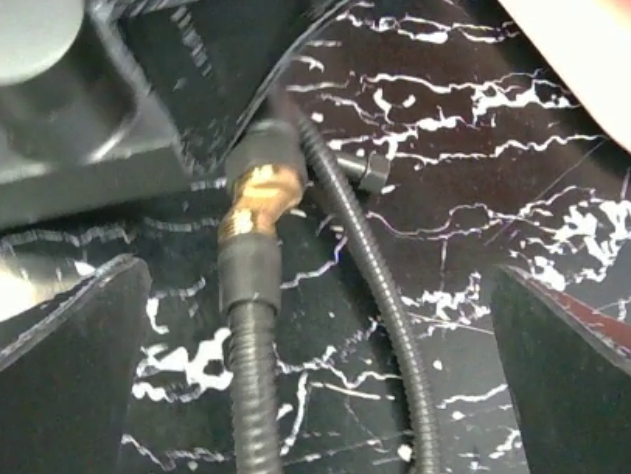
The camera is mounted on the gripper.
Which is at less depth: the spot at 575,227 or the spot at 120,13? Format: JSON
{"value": "spot at 120,13"}
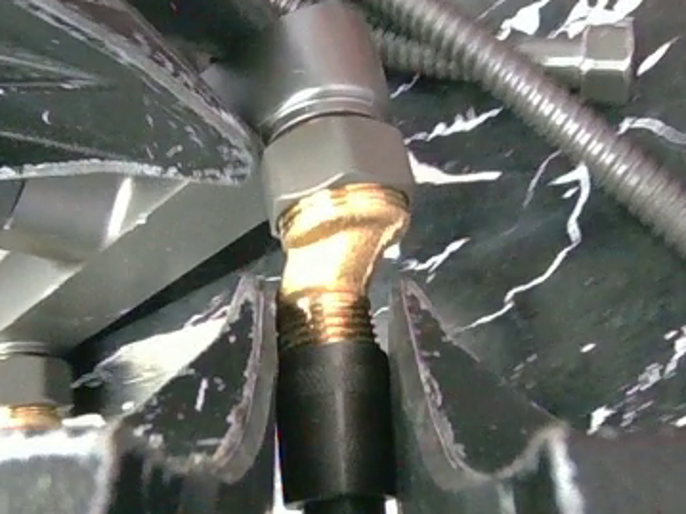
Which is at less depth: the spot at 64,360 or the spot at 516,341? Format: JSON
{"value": "spot at 516,341"}
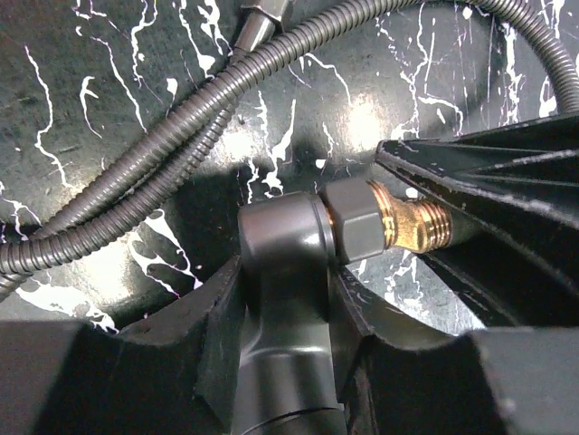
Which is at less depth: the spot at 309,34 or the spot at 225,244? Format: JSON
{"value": "spot at 309,34"}
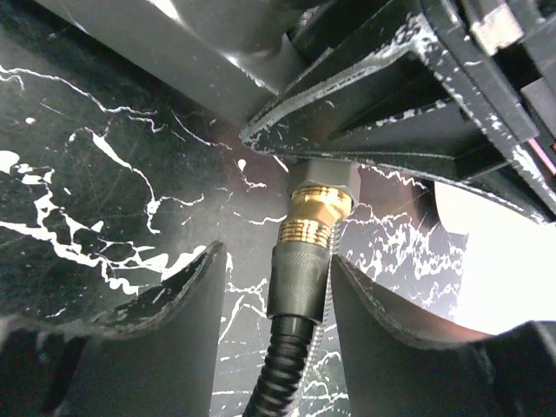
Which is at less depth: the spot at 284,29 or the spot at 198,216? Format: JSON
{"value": "spot at 284,29"}
